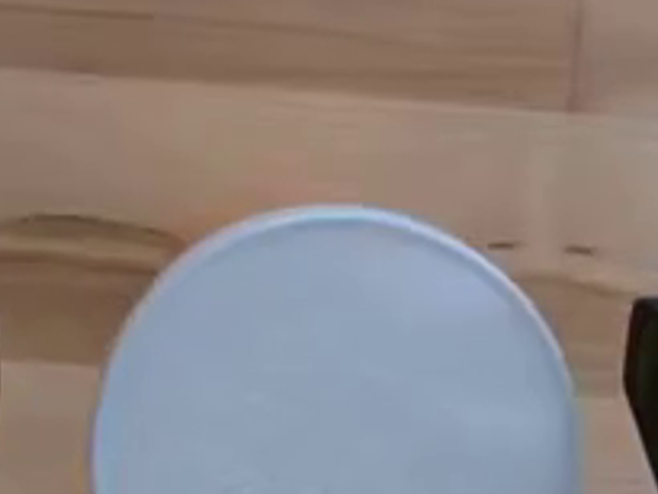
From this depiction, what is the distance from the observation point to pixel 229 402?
0.094m

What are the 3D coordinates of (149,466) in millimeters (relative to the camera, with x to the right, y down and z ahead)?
(-16, 20, 94)

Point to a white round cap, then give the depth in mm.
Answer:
[338, 450], 96 mm

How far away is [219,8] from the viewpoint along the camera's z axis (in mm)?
155

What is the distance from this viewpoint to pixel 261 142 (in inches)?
6.22

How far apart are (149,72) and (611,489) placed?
0.319ft

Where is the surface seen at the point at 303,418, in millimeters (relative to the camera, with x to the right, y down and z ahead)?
(-3, 15, 96)

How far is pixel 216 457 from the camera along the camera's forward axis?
0.311 ft

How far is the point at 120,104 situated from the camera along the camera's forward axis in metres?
0.154

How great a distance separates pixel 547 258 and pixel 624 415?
2.8 cm

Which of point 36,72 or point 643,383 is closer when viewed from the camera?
point 643,383

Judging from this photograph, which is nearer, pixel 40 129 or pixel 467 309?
pixel 467 309

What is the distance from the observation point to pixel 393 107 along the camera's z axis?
0.161 metres

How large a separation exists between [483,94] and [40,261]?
0.073 metres

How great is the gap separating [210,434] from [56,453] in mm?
71

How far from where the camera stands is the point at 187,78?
6.12 inches

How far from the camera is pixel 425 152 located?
16.2 centimetres
